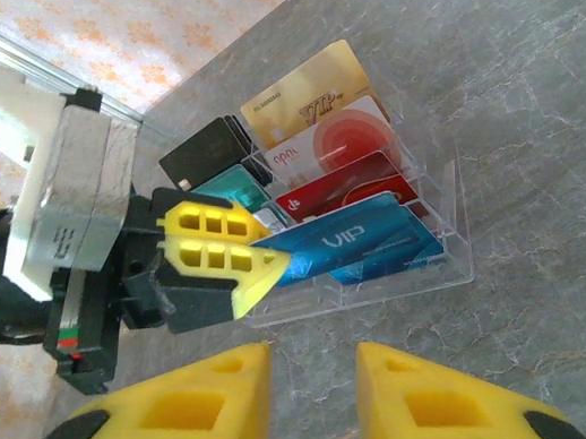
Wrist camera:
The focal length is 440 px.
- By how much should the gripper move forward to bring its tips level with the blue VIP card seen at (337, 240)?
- approx. 124 mm
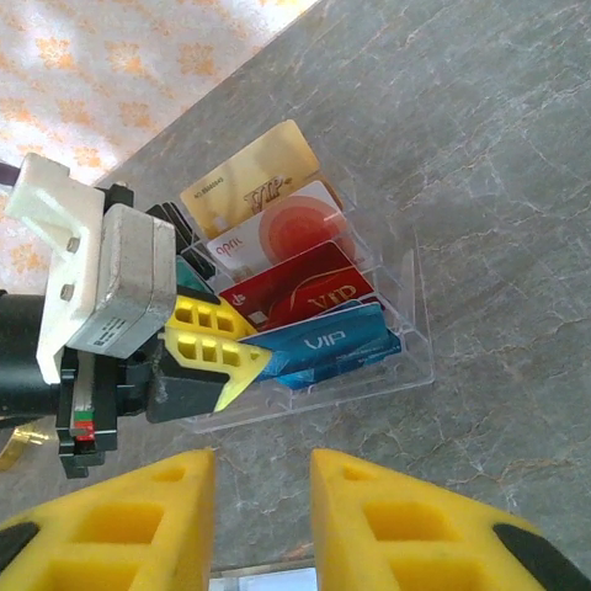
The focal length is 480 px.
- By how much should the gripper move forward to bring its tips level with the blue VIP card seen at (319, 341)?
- approx. 148 mm
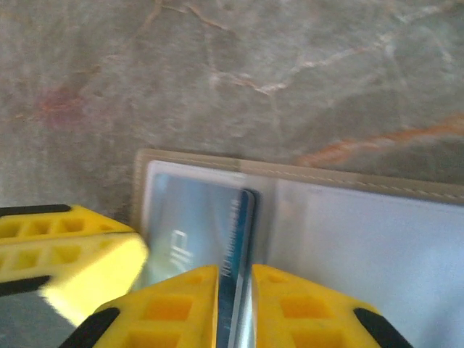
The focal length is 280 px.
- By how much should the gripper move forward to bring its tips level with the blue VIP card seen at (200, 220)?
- approx. 28 mm
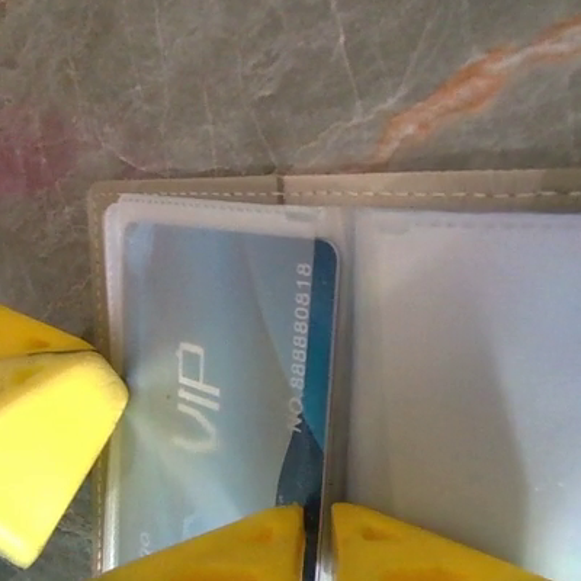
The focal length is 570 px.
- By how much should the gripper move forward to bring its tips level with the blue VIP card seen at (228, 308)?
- approx. 27 mm
